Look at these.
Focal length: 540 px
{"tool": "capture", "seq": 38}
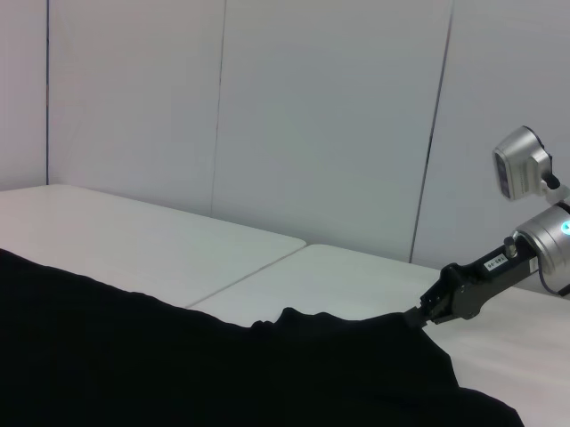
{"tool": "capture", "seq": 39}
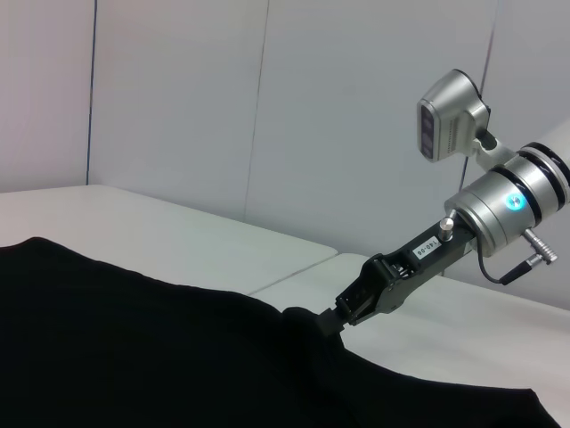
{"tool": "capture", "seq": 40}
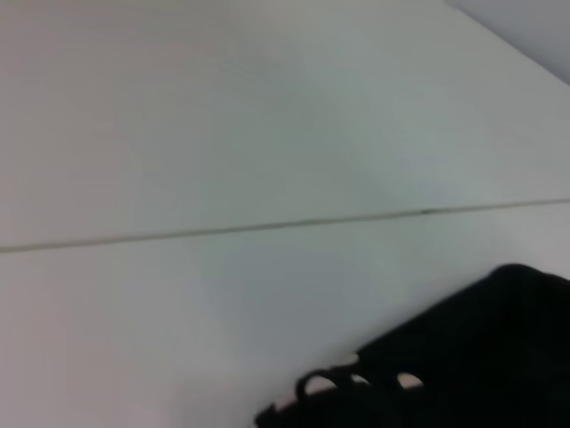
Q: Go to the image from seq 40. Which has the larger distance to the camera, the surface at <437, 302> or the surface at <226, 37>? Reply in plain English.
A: Depth comparison of the surface at <437, 302> and the surface at <226, 37>: the farther is the surface at <226, 37>.
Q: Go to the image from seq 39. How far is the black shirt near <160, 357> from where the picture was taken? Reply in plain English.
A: The depth of the black shirt near <160, 357> is 47.9 cm.
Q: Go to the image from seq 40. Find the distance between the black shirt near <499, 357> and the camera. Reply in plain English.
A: The black shirt near <499, 357> lies at roughly 28.6 cm from the camera.
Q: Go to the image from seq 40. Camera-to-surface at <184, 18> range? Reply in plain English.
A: From the look of it, the surface at <184, 18> is 52.1 cm from the camera.
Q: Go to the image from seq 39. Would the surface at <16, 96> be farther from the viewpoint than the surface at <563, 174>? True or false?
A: true
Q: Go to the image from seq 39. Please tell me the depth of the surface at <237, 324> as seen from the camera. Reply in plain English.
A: Measured from the camera, the surface at <237, 324> is 54.7 cm away.
